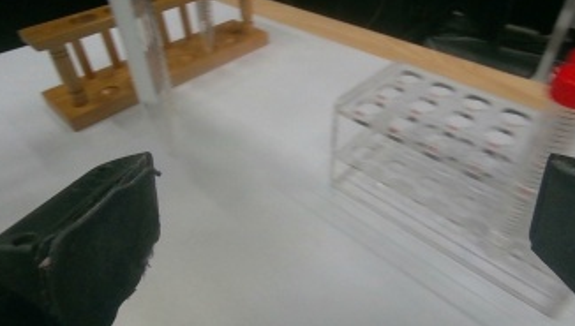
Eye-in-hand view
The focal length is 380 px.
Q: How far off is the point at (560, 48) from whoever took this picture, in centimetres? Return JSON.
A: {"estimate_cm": 138.3}
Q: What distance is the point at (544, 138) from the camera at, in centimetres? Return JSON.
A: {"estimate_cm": 16.4}
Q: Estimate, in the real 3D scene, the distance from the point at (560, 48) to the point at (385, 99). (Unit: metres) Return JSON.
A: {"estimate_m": 1.551}
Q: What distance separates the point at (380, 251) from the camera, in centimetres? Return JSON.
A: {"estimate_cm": 24.0}
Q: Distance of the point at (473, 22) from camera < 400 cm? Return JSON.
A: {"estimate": true}
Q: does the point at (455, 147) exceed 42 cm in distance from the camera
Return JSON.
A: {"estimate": false}
